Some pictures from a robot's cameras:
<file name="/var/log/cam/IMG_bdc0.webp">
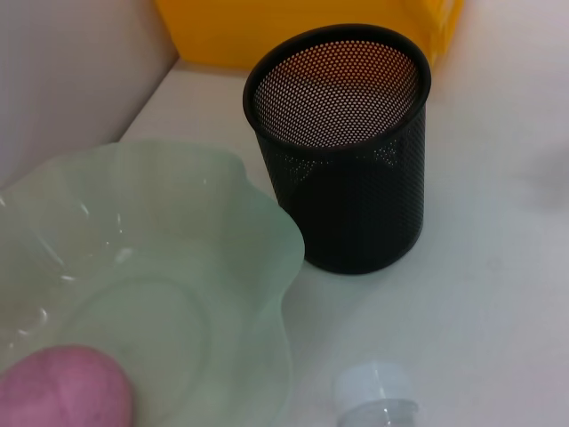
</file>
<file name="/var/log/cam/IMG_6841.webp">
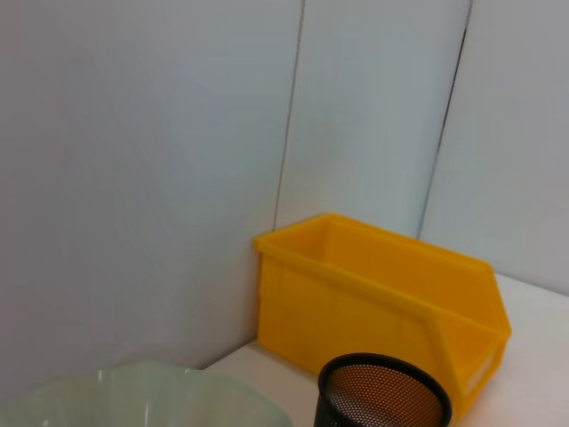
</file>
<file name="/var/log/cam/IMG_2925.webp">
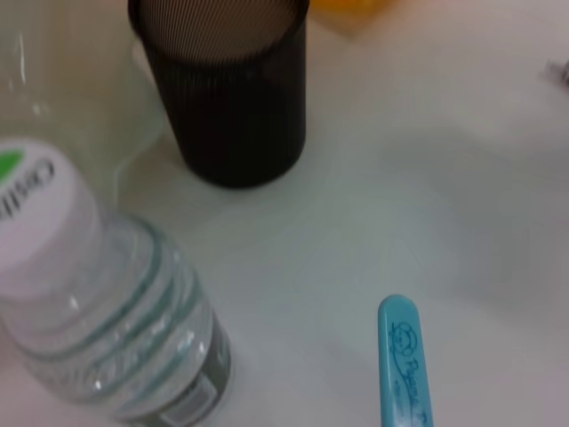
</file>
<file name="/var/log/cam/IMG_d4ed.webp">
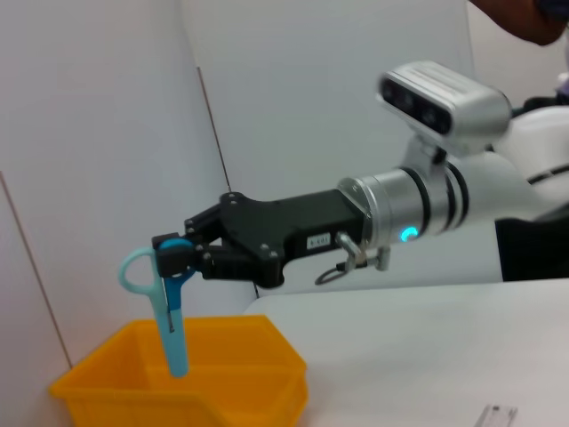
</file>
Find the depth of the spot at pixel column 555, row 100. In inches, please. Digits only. 46.0
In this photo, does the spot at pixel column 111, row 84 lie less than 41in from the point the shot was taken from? yes
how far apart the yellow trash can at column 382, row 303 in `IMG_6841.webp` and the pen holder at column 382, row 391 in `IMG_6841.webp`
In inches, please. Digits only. 3.3
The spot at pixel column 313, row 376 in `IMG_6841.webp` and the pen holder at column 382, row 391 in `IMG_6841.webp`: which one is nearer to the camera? pen holder at column 382, row 391 in `IMG_6841.webp`
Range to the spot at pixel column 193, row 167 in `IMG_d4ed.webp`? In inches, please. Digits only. 32.2
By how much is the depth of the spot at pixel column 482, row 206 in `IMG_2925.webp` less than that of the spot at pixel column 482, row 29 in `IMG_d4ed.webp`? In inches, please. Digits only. 63.5
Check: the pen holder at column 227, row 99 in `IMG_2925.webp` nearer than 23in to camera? yes
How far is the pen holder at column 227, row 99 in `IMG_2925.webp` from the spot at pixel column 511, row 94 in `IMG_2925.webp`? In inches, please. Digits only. 7.7
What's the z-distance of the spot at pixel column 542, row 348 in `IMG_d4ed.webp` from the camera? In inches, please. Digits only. 24.2
